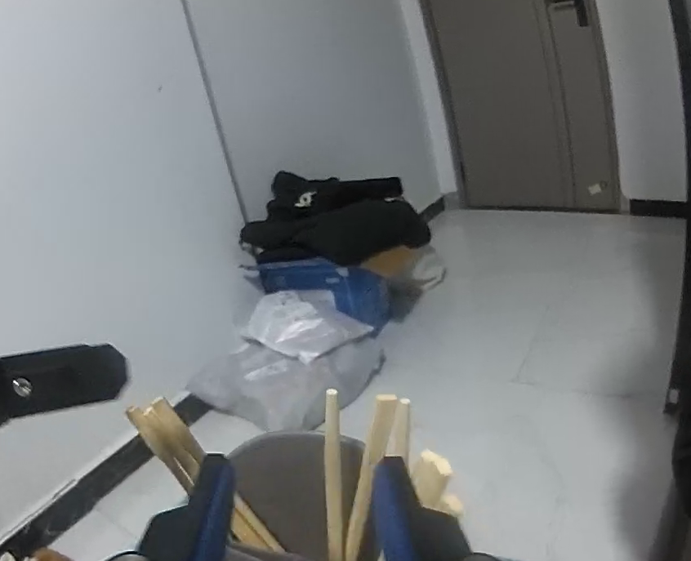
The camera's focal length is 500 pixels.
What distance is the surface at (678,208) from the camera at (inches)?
77.8 in or so.
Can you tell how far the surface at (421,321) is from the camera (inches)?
That's 61.5 in.
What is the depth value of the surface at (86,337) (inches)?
It's about 40.5 in away.
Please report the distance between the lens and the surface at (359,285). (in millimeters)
Approximately 1408 mm.
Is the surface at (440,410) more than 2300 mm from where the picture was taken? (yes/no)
No.
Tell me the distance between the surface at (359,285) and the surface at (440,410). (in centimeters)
About 43.5 cm.
